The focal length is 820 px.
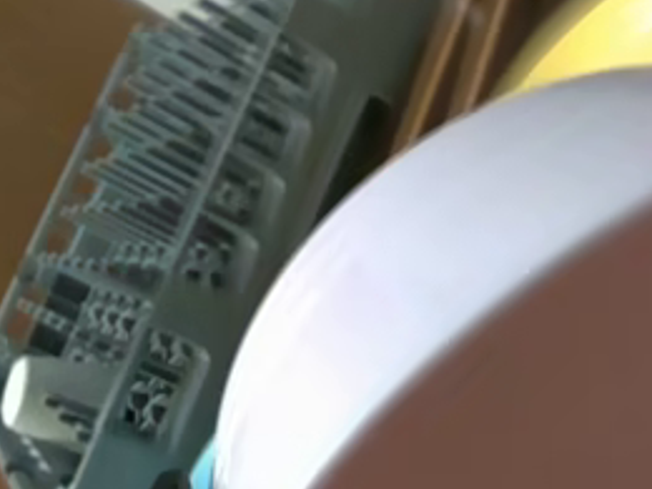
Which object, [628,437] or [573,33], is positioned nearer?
[628,437]

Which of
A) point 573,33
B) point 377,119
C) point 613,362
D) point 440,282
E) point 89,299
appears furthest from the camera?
point 89,299

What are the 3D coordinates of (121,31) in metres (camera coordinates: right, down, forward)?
(-0.285, -0.297, 1.102)

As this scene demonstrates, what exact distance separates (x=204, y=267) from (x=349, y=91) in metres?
0.139

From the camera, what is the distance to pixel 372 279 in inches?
3.34

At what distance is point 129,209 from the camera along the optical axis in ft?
2.780

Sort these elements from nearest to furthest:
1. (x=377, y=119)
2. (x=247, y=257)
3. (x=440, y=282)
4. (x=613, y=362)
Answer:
(x=440, y=282)
(x=613, y=362)
(x=247, y=257)
(x=377, y=119)

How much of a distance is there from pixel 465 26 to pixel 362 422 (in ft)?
1.472

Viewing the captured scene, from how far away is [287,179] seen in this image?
18.81 inches

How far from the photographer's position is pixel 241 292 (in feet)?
1.523

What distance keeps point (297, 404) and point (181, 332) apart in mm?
380

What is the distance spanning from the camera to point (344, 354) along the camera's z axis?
77mm

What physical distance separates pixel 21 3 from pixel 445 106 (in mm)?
770

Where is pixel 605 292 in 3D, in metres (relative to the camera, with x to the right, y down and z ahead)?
(0.039, 0.007, 0.123)

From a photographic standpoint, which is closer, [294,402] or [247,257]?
[294,402]

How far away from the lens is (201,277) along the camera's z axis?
1.493 ft

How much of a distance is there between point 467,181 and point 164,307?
0.374 meters

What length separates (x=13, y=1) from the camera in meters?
1.025

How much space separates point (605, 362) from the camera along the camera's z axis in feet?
0.419

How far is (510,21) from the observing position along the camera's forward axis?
457 mm

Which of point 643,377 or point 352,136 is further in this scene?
point 352,136

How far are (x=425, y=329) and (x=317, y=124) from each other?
424mm

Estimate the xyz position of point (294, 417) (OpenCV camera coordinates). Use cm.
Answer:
(-0.3, 1.6, 7.7)
